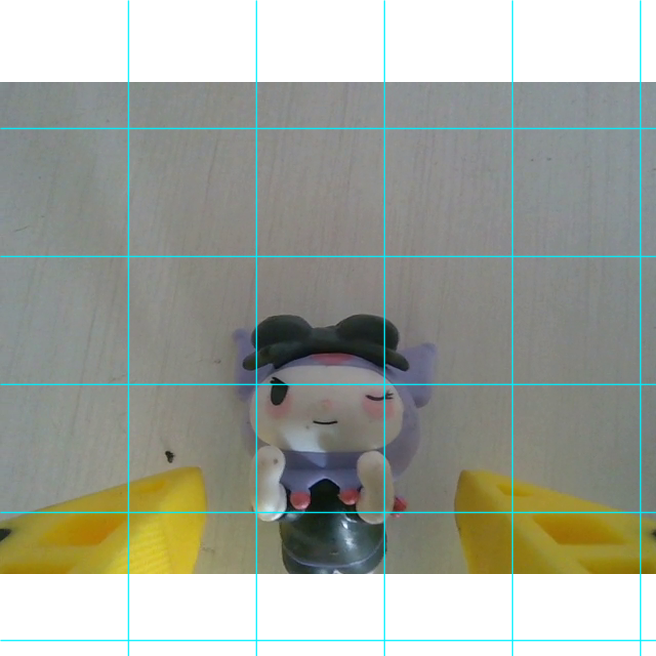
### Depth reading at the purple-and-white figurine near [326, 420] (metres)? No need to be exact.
around 0.07 metres

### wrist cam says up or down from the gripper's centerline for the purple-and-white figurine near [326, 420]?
up

